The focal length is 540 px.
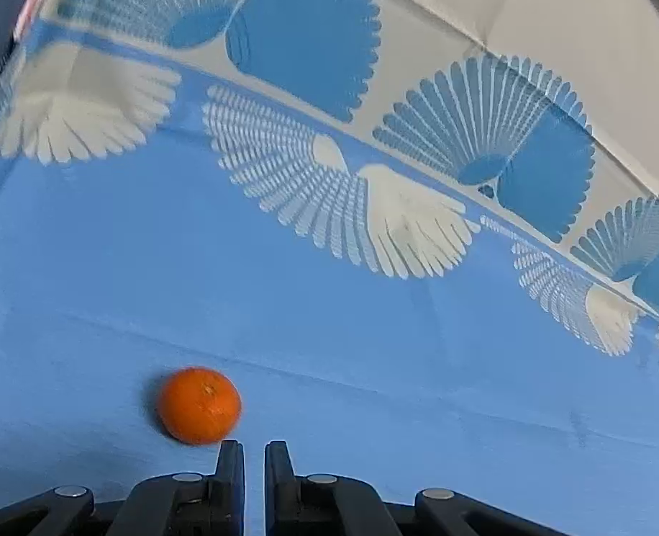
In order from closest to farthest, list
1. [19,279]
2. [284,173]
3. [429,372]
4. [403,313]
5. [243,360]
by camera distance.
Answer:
[19,279] → [243,360] → [429,372] → [403,313] → [284,173]

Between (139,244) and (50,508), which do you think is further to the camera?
(139,244)

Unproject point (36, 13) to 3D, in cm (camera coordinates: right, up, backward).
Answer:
(-21.0, 19.8, -32.4)

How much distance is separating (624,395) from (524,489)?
23.7 centimetres

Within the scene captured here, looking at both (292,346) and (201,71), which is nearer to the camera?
(292,346)

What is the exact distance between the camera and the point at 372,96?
0.462 m

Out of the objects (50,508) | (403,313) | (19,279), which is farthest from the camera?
(403,313)

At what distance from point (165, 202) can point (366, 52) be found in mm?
223

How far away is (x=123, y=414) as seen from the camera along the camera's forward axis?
0.225 meters

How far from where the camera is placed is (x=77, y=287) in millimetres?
261

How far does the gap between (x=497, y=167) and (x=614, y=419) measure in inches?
10.80

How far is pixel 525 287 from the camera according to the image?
0.507 m

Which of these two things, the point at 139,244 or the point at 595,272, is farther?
the point at 595,272

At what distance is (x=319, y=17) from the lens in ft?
1.351

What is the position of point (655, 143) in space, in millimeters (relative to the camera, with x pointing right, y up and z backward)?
(399, 159, -551)

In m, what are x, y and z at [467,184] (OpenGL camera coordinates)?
(0.142, 0.086, -0.534)

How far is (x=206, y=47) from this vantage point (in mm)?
400

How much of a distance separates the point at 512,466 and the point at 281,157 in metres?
0.299

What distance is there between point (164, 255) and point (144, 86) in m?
0.169

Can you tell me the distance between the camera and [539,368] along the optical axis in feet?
1.404

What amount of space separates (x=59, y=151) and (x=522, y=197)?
0.456 m

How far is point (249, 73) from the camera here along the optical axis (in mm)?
424

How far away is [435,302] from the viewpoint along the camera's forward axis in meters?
0.413
